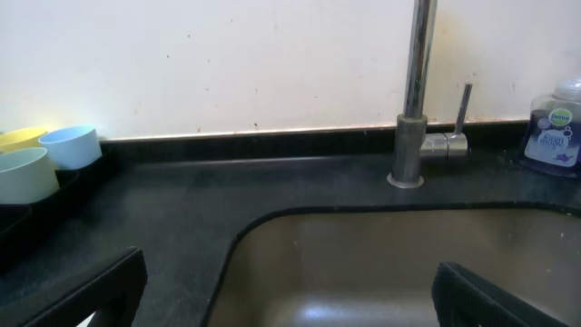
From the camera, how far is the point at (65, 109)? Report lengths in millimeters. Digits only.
509
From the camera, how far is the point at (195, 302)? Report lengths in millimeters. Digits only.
273
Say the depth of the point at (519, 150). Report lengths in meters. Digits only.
0.456
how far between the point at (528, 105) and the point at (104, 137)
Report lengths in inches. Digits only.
28.1
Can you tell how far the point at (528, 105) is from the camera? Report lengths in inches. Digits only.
18.4
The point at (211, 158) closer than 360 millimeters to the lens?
No.
